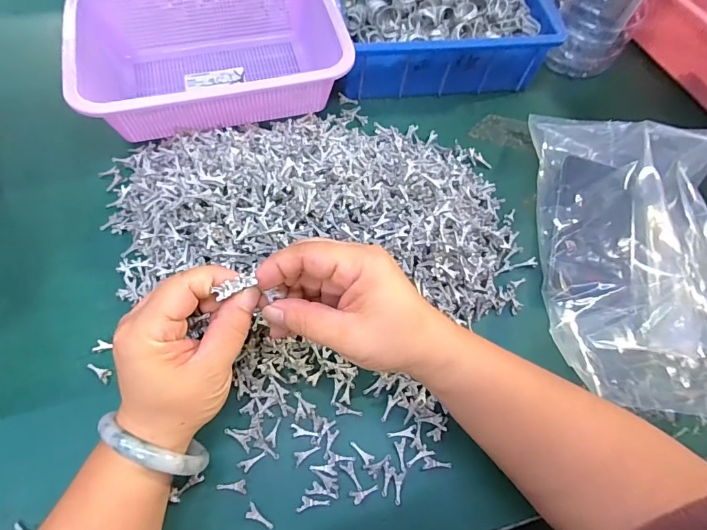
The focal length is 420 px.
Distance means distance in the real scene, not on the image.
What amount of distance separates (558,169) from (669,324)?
0.17 m

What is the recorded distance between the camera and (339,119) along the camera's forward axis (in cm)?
45.3

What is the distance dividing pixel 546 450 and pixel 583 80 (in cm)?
47.4

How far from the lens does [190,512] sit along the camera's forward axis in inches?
10.96

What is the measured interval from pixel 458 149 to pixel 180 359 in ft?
1.15

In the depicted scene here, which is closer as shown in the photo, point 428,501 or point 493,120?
point 428,501

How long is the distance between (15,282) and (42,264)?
25mm

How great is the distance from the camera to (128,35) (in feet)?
1.51

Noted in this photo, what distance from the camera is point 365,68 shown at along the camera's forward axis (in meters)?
0.44

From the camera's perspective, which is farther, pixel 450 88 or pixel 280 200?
pixel 450 88

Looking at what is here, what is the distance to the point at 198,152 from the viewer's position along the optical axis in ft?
1.24

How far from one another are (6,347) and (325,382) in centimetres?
25.5

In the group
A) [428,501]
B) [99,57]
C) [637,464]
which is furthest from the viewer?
[99,57]

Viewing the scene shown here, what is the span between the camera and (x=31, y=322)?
0.33 metres

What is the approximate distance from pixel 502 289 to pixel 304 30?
14.35 inches

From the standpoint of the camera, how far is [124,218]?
0.37m

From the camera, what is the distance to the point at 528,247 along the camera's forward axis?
0.40 metres

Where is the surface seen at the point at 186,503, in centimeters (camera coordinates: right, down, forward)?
(-11.6, 16.5, 28.0)

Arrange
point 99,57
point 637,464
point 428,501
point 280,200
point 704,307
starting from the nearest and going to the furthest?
point 637,464, point 428,501, point 280,200, point 704,307, point 99,57

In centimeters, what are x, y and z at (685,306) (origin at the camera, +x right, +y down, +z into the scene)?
(28.9, 3.6, 38.2)

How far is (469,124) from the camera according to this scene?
1.566 ft

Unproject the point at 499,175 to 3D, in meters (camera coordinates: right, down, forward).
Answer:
(0.150, -0.093, 0.441)
